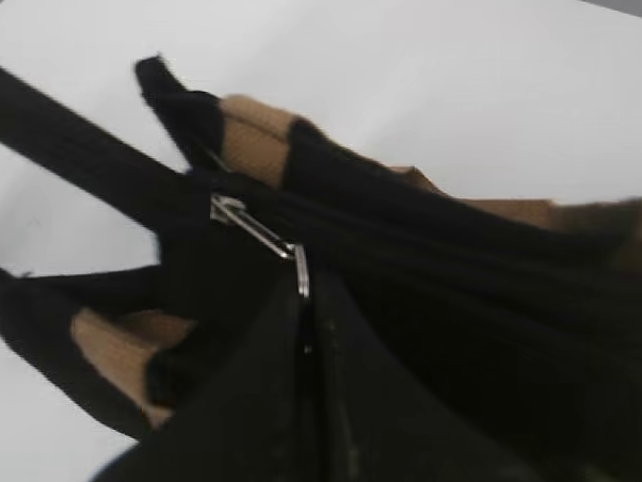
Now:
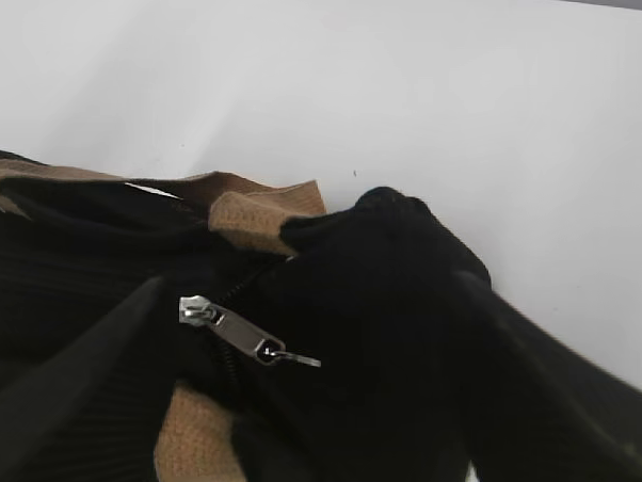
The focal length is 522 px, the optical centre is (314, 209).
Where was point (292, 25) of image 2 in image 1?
[438, 14]
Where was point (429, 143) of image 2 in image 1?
[591, 168]
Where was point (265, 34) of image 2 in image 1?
[405, 19]
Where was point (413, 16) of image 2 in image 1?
[582, 26]
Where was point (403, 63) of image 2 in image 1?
[567, 75]
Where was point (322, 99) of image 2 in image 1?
[465, 99]
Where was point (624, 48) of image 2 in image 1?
out of view
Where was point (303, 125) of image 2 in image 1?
[440, 123]
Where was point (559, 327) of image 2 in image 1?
out of view
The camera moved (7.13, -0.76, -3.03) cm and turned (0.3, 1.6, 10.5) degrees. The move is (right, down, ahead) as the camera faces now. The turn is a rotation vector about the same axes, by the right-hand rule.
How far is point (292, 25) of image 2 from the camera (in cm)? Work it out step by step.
Match in image 1: (438, 14)
Lens distortion: small
With the camera's turn undone = (438, 14) rotated by (-0.3, -1.6, -10.5) degrees = (386, 0)
Shift in x = 386 − 292 = 94 px
Pixels from centre = 386 − 314 = 72 px
Depth = (focal length × move right − pixels from centre × move ahead) / shift = (522 × 7.13 − 72 × (-3.03)) / 94 = (3721.86 − (-218.16)) / 94 = 3940.02 / 94 = 41.9 cm
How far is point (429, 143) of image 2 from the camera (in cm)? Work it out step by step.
Match in image 1: (591, 168)
Lens distortion: small
With the camera's turn undone = (591, 168) rotated by (-0.3, -1.6, -10.5) degrees = (561, 124)
Shift in x = 561 − 429 = 132 px
Pixels from centre = 561 − 314 = 247 px
Depth = (focal length × move right − pixels from centre × move ahead) / shift = (522 × 7.13 − 247 × (-3.03)) / 132 = (3721.86 − (-748.41)) / 132 = 4470.27 / 132 = 33.9 cm
